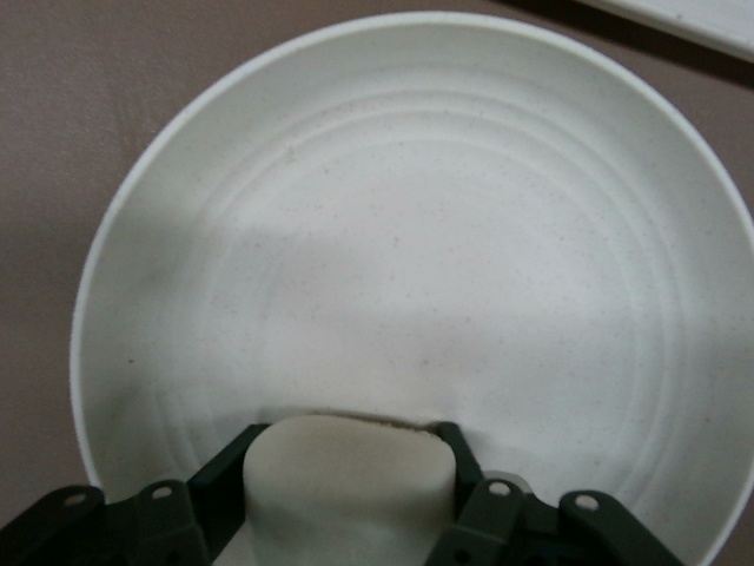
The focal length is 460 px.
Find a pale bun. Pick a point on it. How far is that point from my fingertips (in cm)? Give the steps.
Where the fingertips would meet: pixel (352, 460), depth ≈ 16.4 cm
Pale bun: pixel (348, 478), depth ≈ 11.8 cm
Forward = object depth − fingertip depth = 11.8 − 16.4 = -4.6 cm
Right of the fingertips ≈ 0.2 cm
Down from the fingertips ≈ -1.3 cm
Distance = √(forward² + right² + down²) = √((-4.6)² + 0.2² + (-1.3)²) = 4.8 cm
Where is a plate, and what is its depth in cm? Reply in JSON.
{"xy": [412, 236], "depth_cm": 14.2}
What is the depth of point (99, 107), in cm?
13.7
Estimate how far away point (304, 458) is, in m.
0.12
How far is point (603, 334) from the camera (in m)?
0.15
